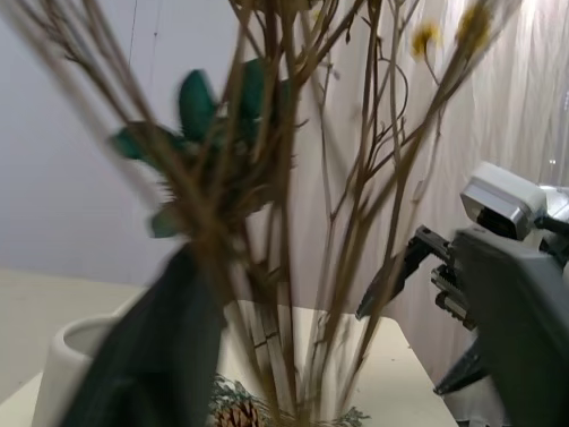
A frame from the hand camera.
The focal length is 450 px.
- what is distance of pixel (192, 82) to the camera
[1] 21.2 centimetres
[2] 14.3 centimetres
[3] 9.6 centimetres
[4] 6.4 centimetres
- 3
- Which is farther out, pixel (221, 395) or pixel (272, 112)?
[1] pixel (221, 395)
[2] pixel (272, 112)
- 1
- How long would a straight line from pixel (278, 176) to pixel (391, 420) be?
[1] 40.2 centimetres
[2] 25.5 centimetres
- 1
